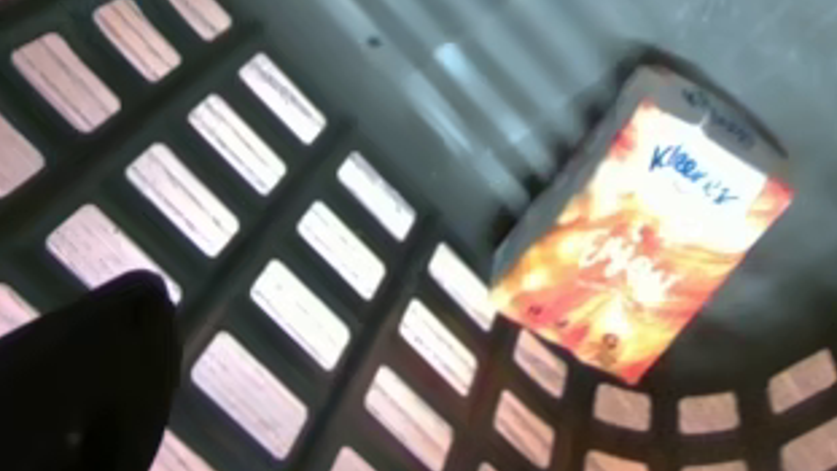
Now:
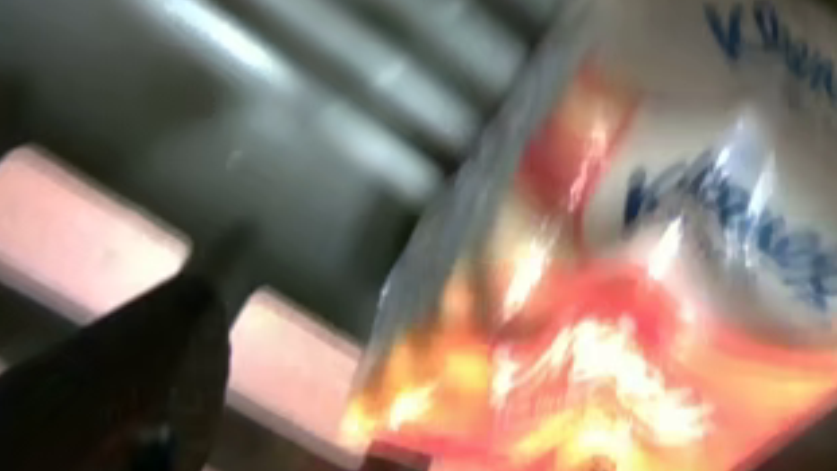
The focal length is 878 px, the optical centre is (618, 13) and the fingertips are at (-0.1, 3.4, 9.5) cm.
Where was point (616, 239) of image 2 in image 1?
[646, 180]
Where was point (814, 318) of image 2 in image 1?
[722, 224]
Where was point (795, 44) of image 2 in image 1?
[713, 107]
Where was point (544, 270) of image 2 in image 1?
[614, 196]
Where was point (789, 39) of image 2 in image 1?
[711, 104]
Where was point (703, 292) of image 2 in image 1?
[678, 208]
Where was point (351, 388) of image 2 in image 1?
[489, 289]
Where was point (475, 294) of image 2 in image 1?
[579, 210]
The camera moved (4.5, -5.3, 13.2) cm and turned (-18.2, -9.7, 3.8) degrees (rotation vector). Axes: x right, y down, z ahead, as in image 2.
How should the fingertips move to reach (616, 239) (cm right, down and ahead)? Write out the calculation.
Same point in image 1: (646, 180)
Lens distortion: small
Without the rotation = (646, 180) rotated by (18.2, 9.7, -3.8) degrees = (799, -109)
Parallax in y = -109 - 239 = -348 px
Pixels from centre = -109 - 13 = -122 px
Depth = (focal length · move down - pixels from centre · move ahead) / parallax = (878 · (-5.3) - (-122) · 13.2) / (-348) = (-4653.4 - (-1610.4)) / (-348) = -3043 / (-348) = 8.7 cm
Right of the camera = (x - centre x) · depth / focal length = (616 - 618) · 8.7 / 878 = 0.0 cm
Down from the camera = (y - centre y) · depth / focal length = (239 - 13) · 8.7 / 878 = 2.2 cm
From the fingertips = (right, down, depth) - fingertips = (0.0, 2.2, 8.7) - (-0.1, 3.4, 9.5) = (0.1, -1.2, -0.8) cm
Between the fingers? maybe
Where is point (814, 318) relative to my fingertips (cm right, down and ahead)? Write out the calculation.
Same point in image 1: (722, 224)
Lens distortion: small
Without the rotation = (722, 224) rotated by (18.2, 9.7, -3.8) degrees = (879, -70)
Parallax in y = -70 - 318 = -388 px
Pixels from centre = -70 - 13 = -83 px
Depth = (focal length · move down - pixels from centre · move ahead) / parallax = (878 · (-5.3) - (-83) · 13.2) / (-388) = (-4653.4 - (-1095.6)) / (-388) = -3557.8 / (-388) = 9.2 cm
Right of the camera = (x - centre x) · depth / focal length = (814 - 618) · 9.2 / 878 = 2.1 cm
Down from the camera = (y - centre y) · depth / focal length = (318 - 13) · 9.2 / 878 = 3.2 cm
From the fingertips = (right, down, depth) - fingertips = (2.1, 3.2, 9.2) - (-0.1, 3.4, 9.5) = (2.2, -0.2, -0.3) cm
Between the fingers? maybe
